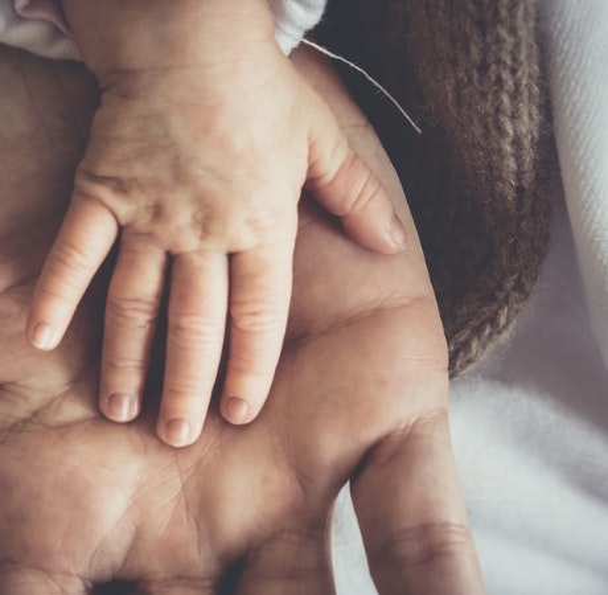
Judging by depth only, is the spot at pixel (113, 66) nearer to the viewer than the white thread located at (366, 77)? yep
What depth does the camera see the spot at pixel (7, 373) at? about 22.1 centimeters
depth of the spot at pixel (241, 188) about 21.1 centimeters
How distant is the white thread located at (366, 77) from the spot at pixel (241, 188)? about 5.0 centimeters
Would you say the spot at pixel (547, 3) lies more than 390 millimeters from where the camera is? nope
